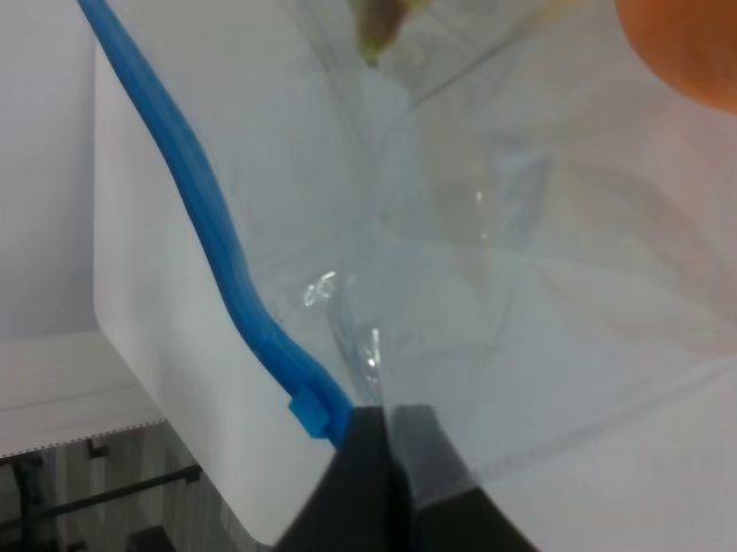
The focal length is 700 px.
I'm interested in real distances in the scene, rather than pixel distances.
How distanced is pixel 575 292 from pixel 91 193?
50.9 centimetres

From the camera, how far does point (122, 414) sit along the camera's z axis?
106.1 cm

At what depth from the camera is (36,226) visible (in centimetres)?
62.6

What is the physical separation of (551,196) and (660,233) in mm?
42

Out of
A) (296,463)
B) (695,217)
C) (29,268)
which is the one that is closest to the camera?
(695,217)

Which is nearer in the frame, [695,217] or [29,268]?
[695,217]

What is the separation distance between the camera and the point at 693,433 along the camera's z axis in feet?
0.725

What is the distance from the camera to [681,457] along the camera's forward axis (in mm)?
224

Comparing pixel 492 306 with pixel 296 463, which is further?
pixel 296 463

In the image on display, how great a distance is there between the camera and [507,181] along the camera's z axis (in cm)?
27.0

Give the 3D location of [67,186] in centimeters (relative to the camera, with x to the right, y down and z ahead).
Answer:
(-26.5, -7.9, 62.0)

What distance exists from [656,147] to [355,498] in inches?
7.12

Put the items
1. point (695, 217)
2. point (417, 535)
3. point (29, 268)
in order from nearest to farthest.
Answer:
point (417, 535)
point (695, 217)
point (29, 268)

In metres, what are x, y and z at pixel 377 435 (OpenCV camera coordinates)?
(0.001, 0.024, 0.103)

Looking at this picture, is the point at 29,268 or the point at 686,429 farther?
the point at 29,268

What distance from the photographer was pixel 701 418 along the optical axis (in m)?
0.218

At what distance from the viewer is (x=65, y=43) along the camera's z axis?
57.8cm

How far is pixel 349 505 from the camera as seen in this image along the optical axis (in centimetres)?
8.6

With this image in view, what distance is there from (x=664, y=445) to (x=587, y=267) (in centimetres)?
6.4

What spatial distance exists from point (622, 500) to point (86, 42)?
21.33 inches

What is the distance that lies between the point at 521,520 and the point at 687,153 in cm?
15.6

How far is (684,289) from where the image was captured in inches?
8.83

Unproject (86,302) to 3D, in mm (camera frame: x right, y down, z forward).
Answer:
(-275, 25, 686)
